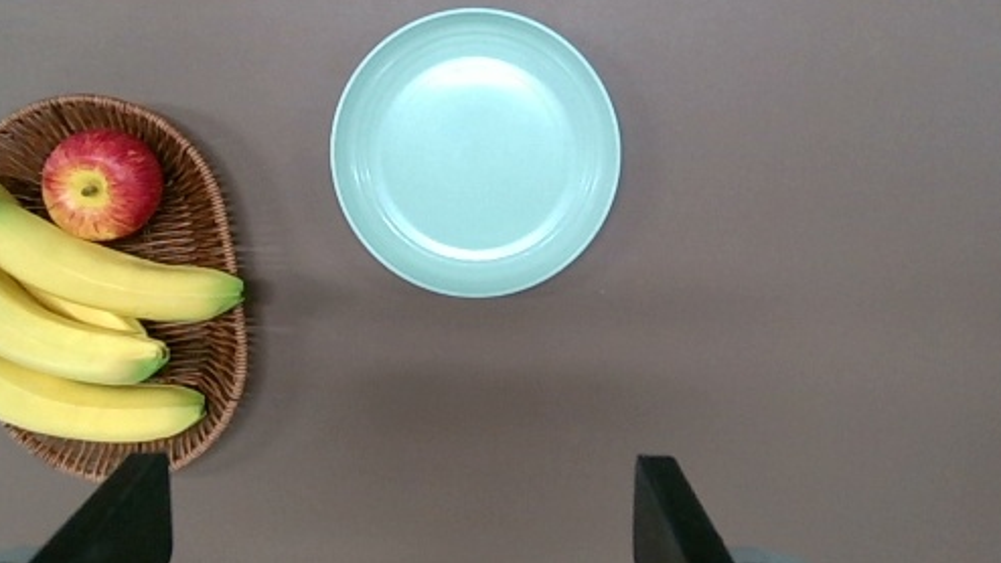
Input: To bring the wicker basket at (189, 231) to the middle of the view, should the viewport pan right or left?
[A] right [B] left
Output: B
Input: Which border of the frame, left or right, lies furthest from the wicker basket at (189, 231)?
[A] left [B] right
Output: B
